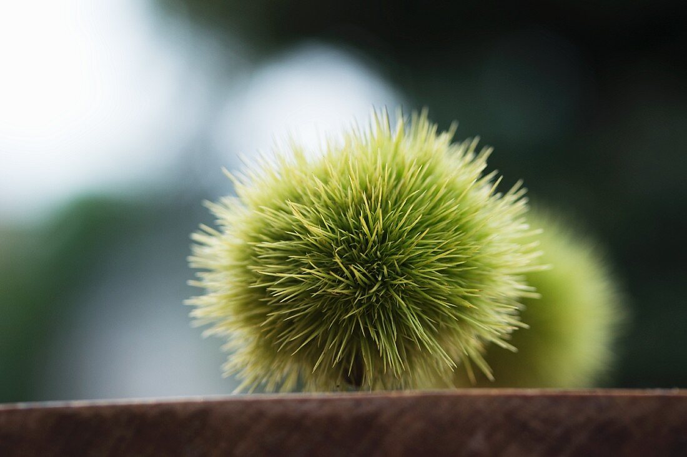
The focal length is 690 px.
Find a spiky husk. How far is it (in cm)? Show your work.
Position in the image: (365, 263)
Endpoints: (190, 301), (528, 226)
Size in pixels = √((528 − 190)² + (301 − 226)²) = 346 px
Actual size ≈ 6.6 cm
Distance from the camera = focal length × actual size / size in pixels = 690 × 6.6 / 346 = 13.2 cm
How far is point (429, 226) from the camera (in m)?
0.129
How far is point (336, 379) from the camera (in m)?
0.135
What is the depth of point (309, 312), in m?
0.127
